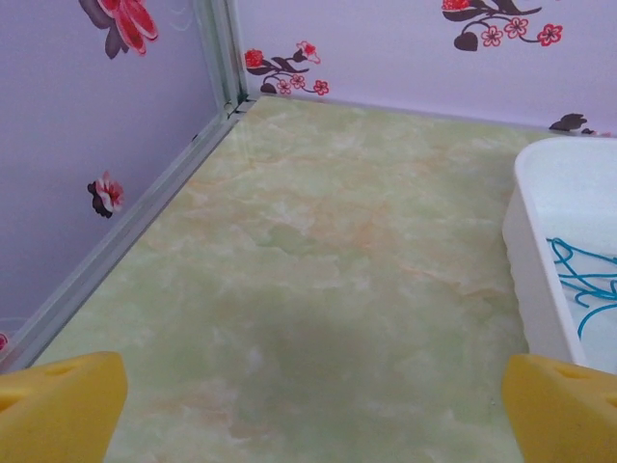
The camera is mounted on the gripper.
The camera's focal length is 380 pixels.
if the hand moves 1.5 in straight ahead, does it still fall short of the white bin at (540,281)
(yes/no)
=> yes
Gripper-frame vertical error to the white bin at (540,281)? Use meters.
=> The gripper should go 0.048 m down.
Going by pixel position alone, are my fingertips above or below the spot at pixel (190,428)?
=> In the shot, the fingertips are above the spot at pixel (190,428).
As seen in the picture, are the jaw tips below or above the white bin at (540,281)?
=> The jaw tips appear below the white bin at (540,281) in the picture.
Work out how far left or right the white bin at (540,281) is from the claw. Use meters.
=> Around 0.120 m to the right.
